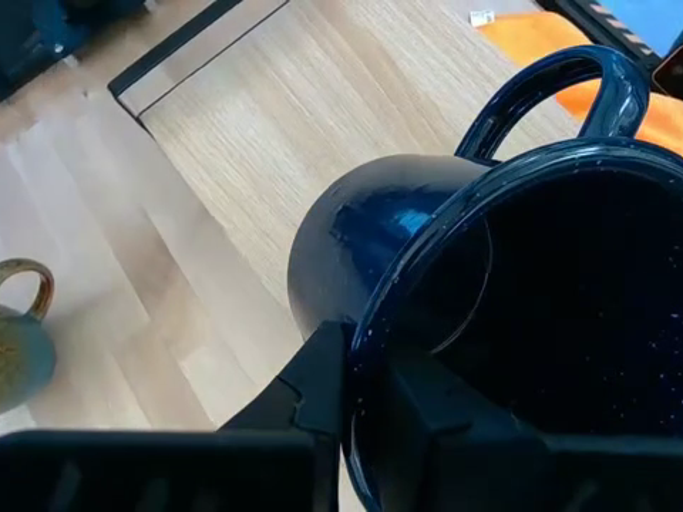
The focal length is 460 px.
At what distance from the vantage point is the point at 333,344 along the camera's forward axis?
0.291 feet

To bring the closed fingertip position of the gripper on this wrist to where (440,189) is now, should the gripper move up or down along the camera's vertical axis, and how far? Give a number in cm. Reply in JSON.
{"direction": "up", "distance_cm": 3.6}

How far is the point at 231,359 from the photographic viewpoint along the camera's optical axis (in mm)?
402

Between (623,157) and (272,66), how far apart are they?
0.251 metres

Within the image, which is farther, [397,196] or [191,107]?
[191,107]

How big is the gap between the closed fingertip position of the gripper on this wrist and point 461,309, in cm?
6.4

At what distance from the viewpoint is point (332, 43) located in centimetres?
29.8

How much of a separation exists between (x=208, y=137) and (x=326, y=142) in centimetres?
7.7

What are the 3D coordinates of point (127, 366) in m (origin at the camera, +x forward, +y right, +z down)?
(0.408, -0.197, 0.101)

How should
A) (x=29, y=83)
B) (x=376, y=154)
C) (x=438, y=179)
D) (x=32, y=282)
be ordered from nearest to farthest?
(x=438, y=179) < (x=376, y=154) < (x=32, y=282) < (x=29, y=83)

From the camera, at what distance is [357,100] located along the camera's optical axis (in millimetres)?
287

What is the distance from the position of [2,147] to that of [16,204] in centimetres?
7.4

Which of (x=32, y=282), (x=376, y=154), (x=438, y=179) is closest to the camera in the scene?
(x=438, y=179)

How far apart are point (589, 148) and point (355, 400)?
66 mm

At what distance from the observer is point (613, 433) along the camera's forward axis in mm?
129

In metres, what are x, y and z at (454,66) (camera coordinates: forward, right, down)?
(0.285, 0.068, -0.115)

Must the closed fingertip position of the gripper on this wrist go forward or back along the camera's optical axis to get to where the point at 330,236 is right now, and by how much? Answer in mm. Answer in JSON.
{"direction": "forward", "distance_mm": 27}

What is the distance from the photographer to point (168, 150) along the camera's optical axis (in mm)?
291

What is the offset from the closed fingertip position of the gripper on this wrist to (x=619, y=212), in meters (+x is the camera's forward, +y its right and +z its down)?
(0.015, 0.070, -0.031)

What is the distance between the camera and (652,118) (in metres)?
0.388

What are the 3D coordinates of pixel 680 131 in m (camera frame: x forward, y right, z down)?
(0.383, 0.269, -0.099)

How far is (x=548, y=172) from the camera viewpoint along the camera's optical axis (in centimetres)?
9.1

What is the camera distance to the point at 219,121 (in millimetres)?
292

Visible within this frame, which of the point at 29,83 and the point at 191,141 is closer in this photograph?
the point at 191,141

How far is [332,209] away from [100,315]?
364 millimetres

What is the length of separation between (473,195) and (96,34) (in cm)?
56.4

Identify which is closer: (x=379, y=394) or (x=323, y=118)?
(x=379, y=394)
